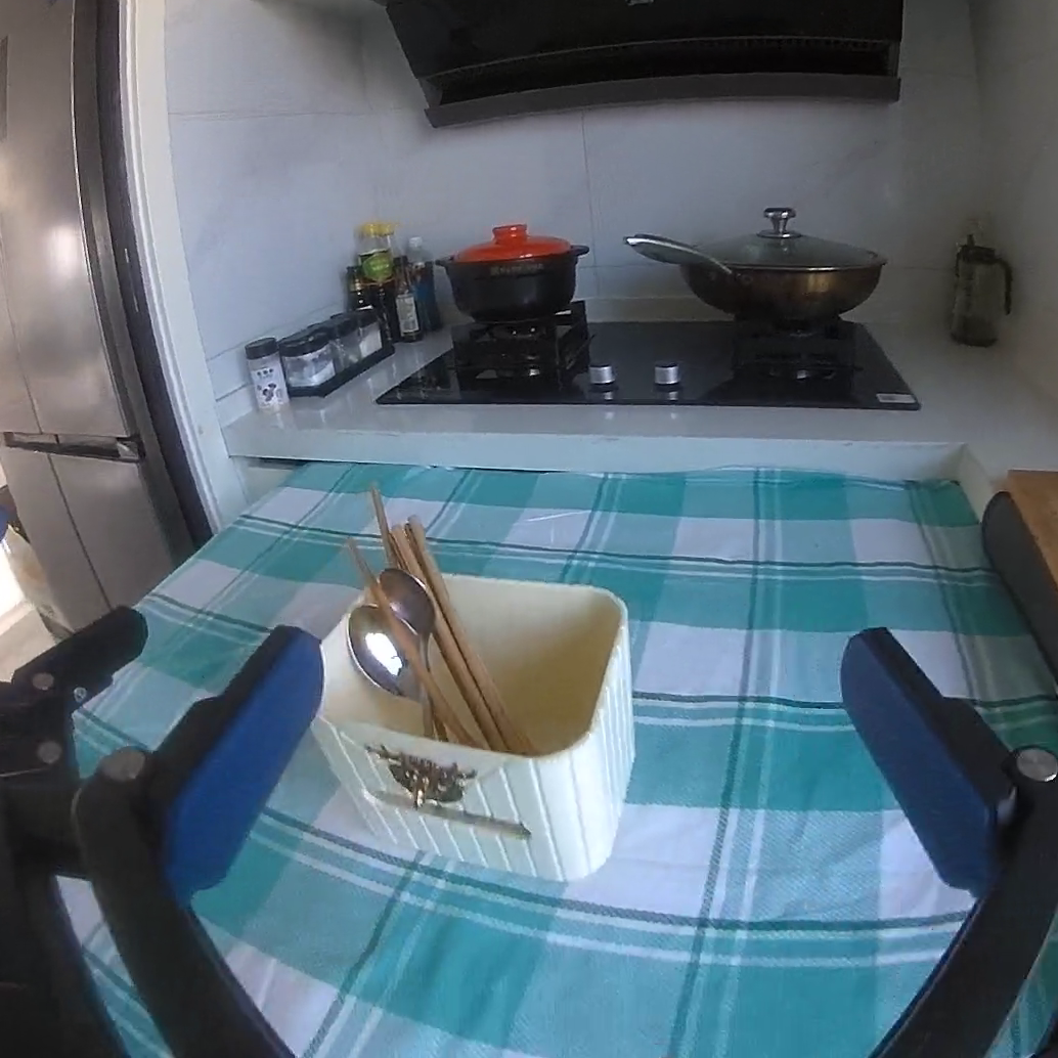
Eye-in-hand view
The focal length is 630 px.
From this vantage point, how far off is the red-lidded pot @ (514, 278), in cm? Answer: 92.7
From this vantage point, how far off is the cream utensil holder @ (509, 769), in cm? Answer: 24.8
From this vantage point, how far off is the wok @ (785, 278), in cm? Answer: 76.6
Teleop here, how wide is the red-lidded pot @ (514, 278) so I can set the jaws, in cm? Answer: 20.2
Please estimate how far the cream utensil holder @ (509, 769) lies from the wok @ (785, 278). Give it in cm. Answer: 69.4
